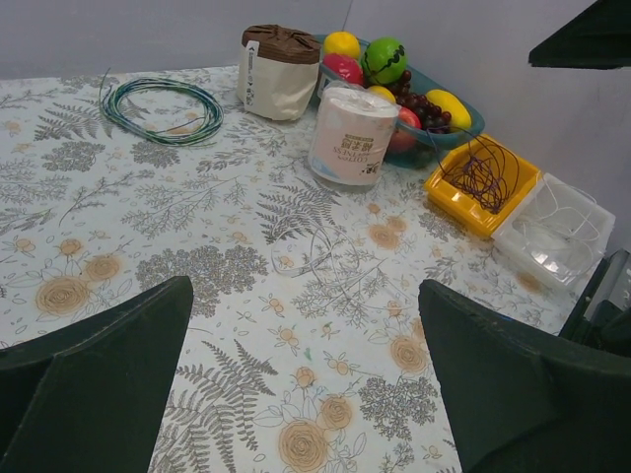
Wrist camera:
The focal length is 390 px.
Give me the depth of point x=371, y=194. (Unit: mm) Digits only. 577
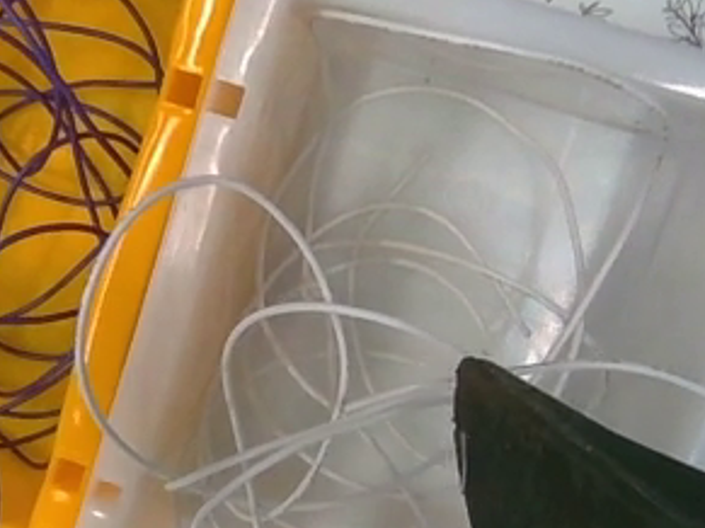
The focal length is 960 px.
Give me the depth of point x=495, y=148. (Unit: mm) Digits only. 265
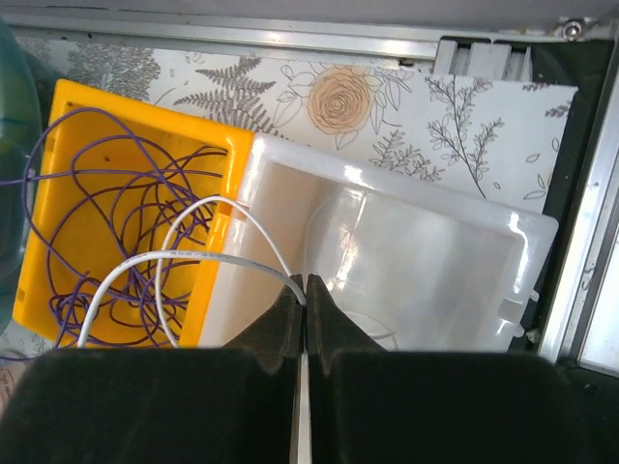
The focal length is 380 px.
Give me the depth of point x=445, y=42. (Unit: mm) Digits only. 229
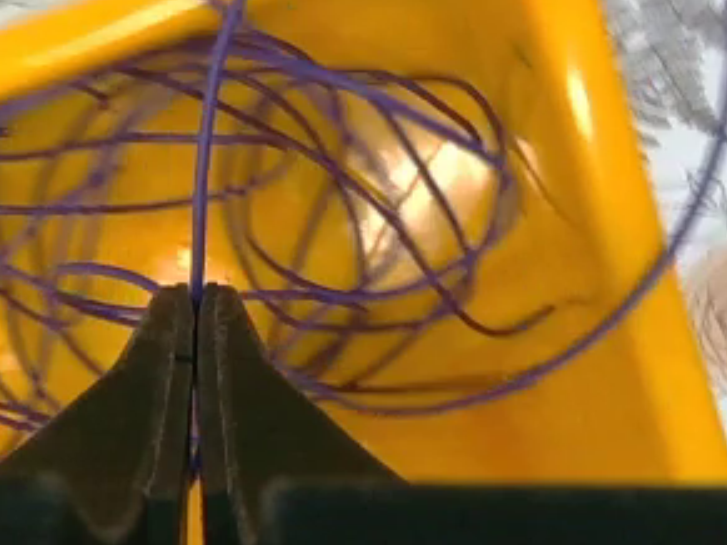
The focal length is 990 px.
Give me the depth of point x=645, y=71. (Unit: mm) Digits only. 234
